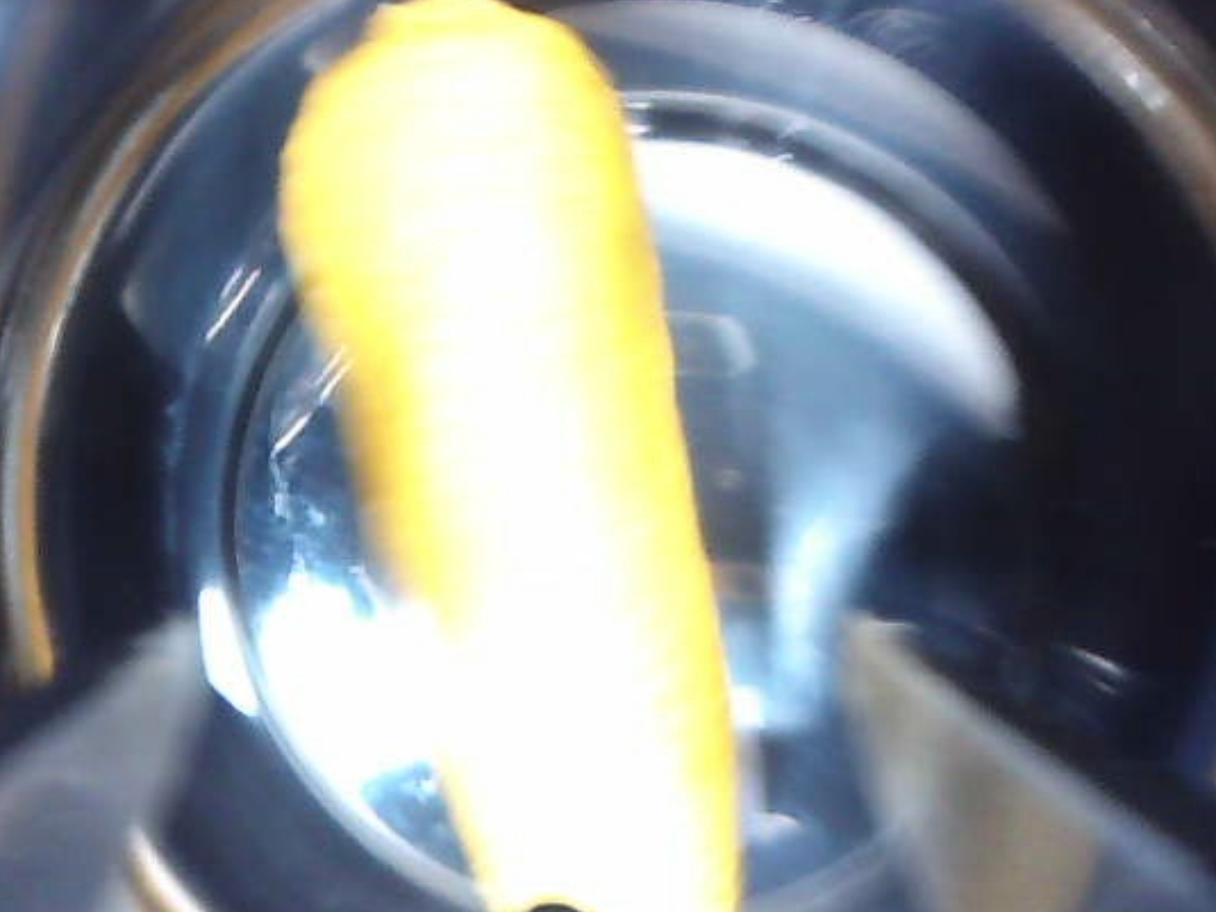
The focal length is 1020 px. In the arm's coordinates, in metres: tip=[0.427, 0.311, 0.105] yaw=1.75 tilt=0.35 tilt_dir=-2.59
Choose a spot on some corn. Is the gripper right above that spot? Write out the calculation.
Corn: pixel (512, 494)
Going straight down, the gripper lands at: (549, 688)
Offset right in the image ≈ -0.003 m
Offset up in the image ≈ 0.025 m
Image right, in the arm's axes = (cos(yaw), sin(yaw)) = (cos(1.75), sin(1.75)) = (-0.178, 0.984)
Image up, in the arm's axes = (-sin(yaw), cos(yaw)) = (-0.984, -0.178)
Move = offset right * image right + offset up * image up = -0.003 * (-0.178, 0.984) + 0.025 * (-0.984, -0.178) = (-0.024, -0.007) m
New position = tip + move = (0.427, 0.311) + (-0.024, -0.007) = (0.403, 0.304) m
Distance to move = sqrt((-0.024)^2 + (-0.007)^2) = 0.025 m
Lined up (within 0.02 m)? 0.025 >= 0.02, so no
